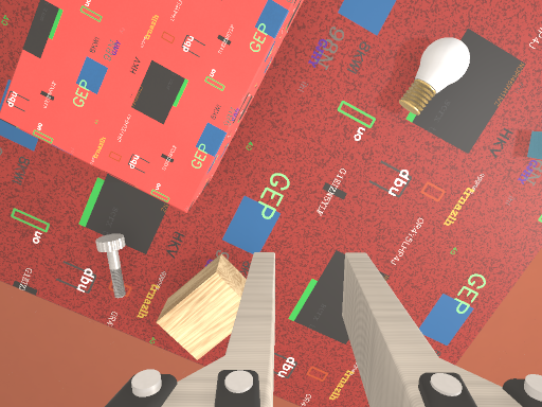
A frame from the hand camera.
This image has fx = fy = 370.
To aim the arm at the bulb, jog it 9 centimeters right and 8 centimeters up.
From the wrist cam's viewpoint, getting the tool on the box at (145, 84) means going up.
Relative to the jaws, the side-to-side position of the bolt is 13 centimeters left.
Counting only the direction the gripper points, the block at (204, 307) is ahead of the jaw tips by 12 centimeters.
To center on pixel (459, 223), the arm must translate right.
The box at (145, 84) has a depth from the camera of 17 centimeters.
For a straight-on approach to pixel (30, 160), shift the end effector 19 centimeters left and 2 centimeters up.
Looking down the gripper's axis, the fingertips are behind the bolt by 13 centimeters.
